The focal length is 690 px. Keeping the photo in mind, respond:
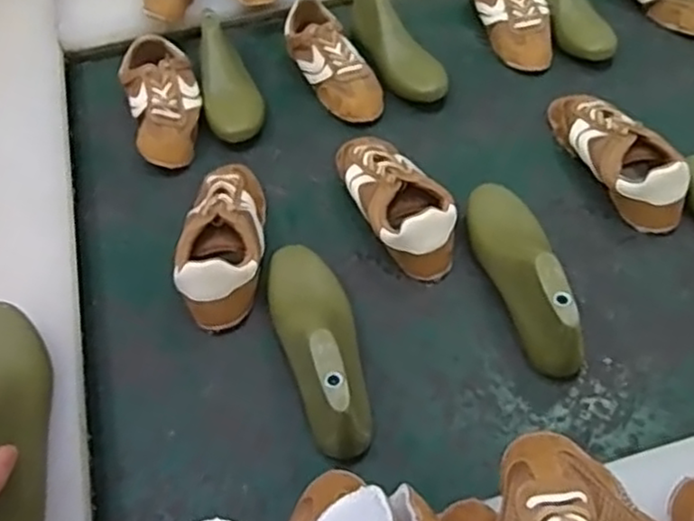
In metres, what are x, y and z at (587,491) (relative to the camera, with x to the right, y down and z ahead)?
(0.149, 0.144, 0.429)

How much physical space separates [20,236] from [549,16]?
2.563 ft

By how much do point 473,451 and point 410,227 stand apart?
9.46 inches

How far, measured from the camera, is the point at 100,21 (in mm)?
1086

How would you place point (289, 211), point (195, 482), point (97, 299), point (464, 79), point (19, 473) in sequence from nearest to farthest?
point (19, 473)
point (195, 482)
point (97, 299)
point (289, 211)
point (464, 79)

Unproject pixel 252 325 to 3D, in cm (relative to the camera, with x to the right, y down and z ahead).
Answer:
(-10.1, 7.0, 73.7)

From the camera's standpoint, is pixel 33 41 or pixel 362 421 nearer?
pixel 362 421

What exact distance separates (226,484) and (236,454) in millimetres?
29

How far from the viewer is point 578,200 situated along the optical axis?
0.836 meters

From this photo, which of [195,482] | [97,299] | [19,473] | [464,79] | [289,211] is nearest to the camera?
[19,473]

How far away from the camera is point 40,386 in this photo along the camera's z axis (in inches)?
24.42

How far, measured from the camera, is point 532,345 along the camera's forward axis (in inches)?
26.77

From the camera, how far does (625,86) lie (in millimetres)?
989

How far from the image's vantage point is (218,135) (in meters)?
0.911

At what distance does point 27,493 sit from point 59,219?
0.365m

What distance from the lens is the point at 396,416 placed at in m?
0.667

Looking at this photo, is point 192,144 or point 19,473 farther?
point 192,144

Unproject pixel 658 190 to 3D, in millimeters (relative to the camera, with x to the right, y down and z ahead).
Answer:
(340, -75, 766)

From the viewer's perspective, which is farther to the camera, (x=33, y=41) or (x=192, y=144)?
(x=33, y=41)

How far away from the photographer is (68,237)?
2.663 feet

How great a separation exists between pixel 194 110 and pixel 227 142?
0.279ft

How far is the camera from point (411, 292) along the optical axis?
0.770m

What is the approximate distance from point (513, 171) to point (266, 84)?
39.9 centimetres
